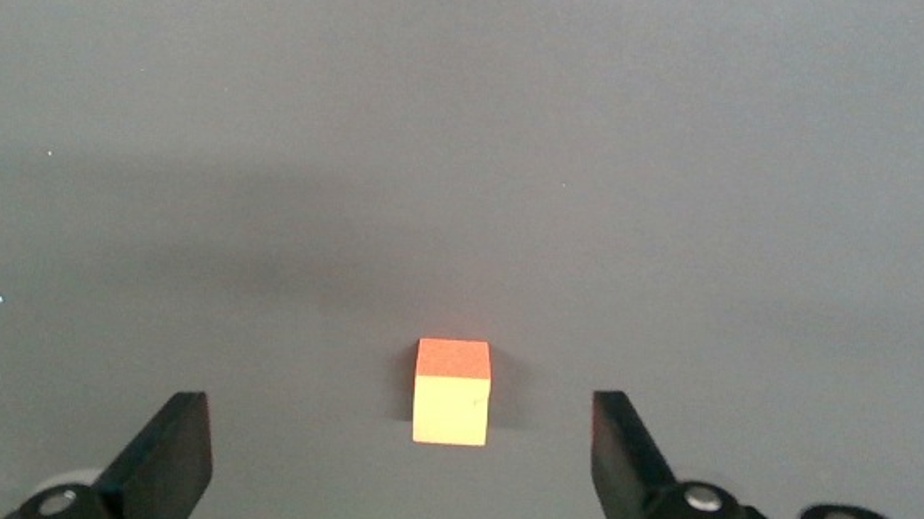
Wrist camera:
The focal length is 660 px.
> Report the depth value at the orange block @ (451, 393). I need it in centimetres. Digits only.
51
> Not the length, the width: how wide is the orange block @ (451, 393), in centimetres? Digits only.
6
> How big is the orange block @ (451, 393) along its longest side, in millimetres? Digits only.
84
